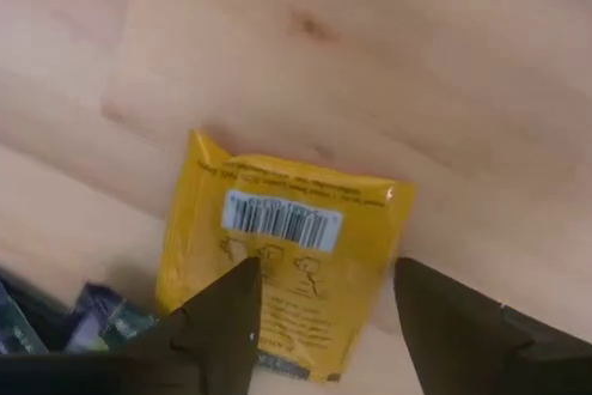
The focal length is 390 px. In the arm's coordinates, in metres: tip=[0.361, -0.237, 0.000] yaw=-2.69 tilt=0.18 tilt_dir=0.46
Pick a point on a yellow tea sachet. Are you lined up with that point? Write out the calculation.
Yellow tea sachet: pixel (282, 260)
Where the gripper would land: (333, 272)
Gap right in the image ≈ -0.015 m
Gap up in the image ≈ 0.004 m
Image right, in the arm's axes = (cos(yaw), sin(yaw)) = (cos(-2.69), sin(-2.69)) = (-0.900, -0.436)
Image up, in the arm's axes = (-sin(yaw), cos(yaw)) = (0.436, -0.900)
Move = gap right · image right + gap up · image up = -0.015 · (-0.900, -0.436) + 0.004 · (0.436, -0.900) = (0.015, 0.003) m
New position = tip + move = (0.361, -0.237) + (0.015, 0.003) = (0.376, -0.234) m
Distance to move = √(0.015² + 0.003²) = 0.015 m
Lined up (within 0.02 m)? 0.015 < 0.02, so yes
